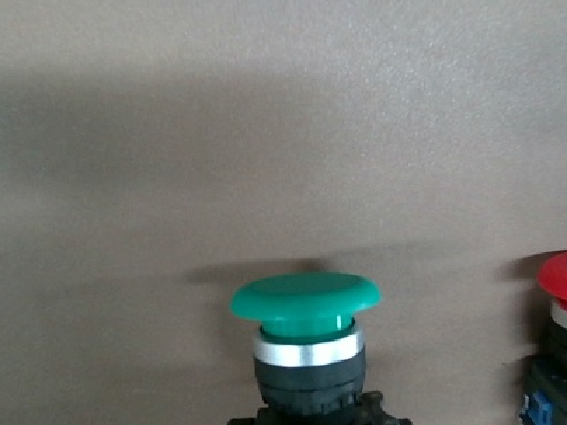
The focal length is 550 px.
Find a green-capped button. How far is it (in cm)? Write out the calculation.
Location: (298, 306)
Edges: (230, 307), (372, 307)
Apparent span = 372 − 230 = 142 px
Real span ≈ 3.6 cm
Distance from the camera = focal length × real span ÷ apparent span = 550 × 3.6 ÷ 142 = 13.9 cm
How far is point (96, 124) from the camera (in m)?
0.149
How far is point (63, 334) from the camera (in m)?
0.163
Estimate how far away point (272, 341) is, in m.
0.133
